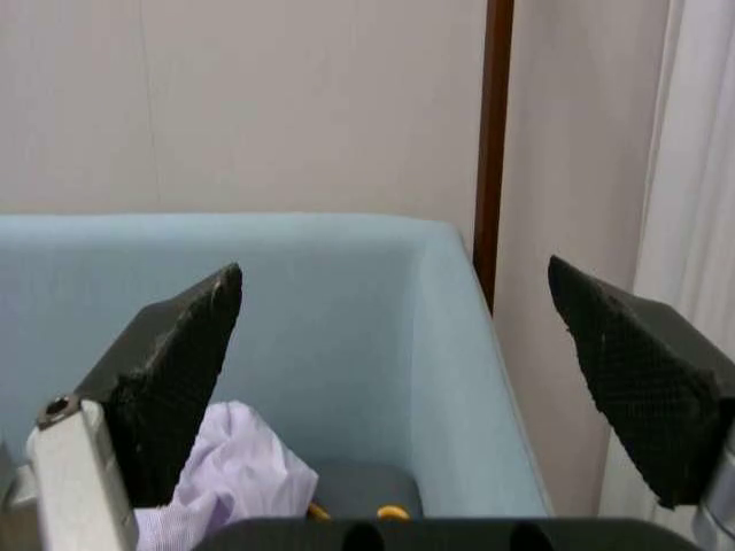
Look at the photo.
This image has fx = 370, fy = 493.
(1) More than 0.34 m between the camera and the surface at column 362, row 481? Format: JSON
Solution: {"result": true}
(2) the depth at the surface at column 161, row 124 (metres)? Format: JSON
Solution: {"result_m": 0.830}
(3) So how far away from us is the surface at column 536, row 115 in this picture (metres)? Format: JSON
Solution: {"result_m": 0.774}
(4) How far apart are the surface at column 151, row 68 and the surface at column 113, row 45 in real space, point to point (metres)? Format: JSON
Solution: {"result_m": 0.086}
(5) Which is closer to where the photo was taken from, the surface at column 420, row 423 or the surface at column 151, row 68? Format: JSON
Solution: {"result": "surface at column 420, row 423"}
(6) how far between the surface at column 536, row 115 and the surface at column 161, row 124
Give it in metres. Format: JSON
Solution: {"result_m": 0.817}
